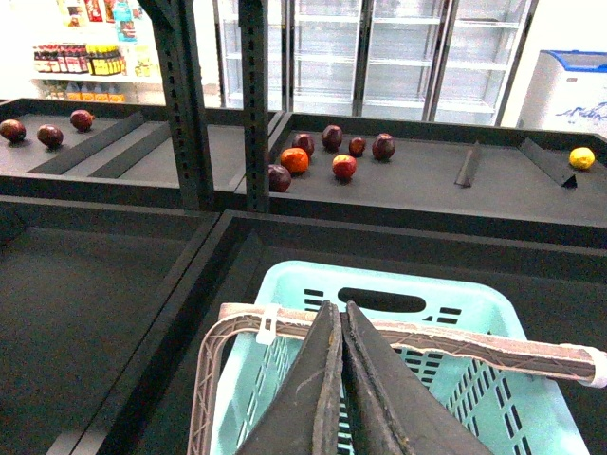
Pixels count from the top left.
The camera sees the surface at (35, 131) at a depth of 152 centimetres.
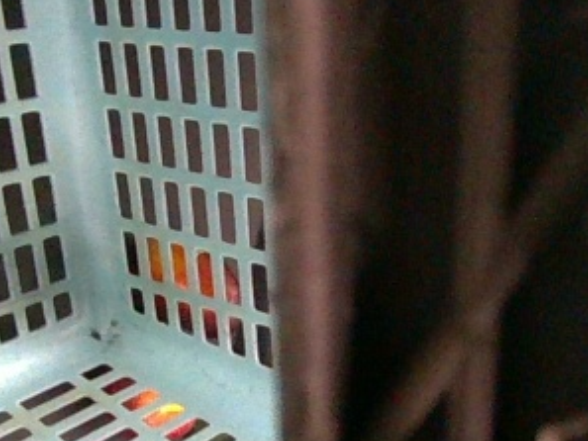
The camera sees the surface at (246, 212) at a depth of 29 centimetres.
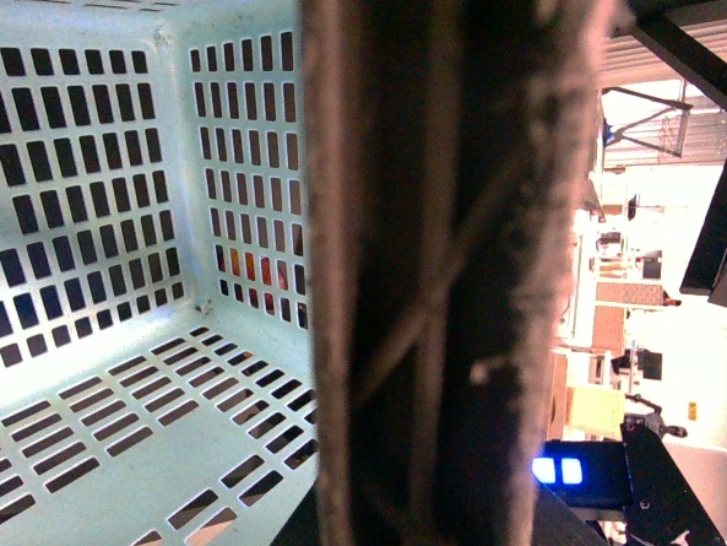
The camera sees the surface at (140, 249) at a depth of 32 centimetres.
